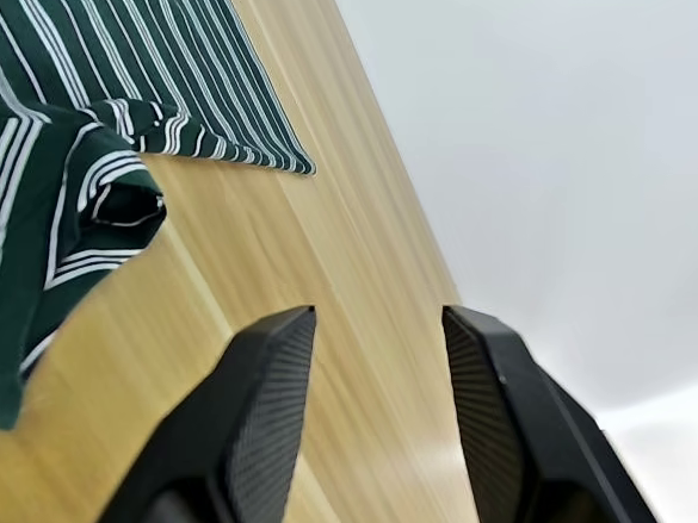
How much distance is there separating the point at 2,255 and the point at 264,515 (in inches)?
4.42

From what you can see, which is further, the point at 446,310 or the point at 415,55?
the point at 415,55

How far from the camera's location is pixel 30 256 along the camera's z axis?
0.12 m

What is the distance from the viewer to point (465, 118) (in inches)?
26.74

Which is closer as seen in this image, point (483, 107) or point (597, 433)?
point (597, 433)

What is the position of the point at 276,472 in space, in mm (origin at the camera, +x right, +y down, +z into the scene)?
(-14, 42, 69)

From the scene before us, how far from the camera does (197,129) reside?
236mm

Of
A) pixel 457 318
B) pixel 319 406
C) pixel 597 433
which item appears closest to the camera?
pixel 597 433

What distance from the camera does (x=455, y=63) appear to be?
66.2cm

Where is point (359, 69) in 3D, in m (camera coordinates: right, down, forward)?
(0.019, -0.347, 0.688)

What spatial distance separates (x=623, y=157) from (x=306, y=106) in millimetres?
553

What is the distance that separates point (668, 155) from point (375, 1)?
0.56 meters

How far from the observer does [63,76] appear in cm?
16.7

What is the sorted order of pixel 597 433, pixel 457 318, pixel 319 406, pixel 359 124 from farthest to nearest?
pixel 359 124
pixel 319 406
pixel 457 318
pixel 597 433

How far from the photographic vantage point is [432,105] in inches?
27.08

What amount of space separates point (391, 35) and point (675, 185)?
555mm

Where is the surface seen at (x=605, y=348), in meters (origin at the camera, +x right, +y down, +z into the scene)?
(0.520, 0.177, 0.729)

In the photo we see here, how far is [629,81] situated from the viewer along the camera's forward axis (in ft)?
2.00

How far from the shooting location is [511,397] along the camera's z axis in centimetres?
6.2

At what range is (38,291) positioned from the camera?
116 millimetres

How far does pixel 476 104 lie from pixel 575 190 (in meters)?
0.23

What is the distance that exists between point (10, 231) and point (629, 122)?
796mm

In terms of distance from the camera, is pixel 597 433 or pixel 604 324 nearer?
pixel 597 433
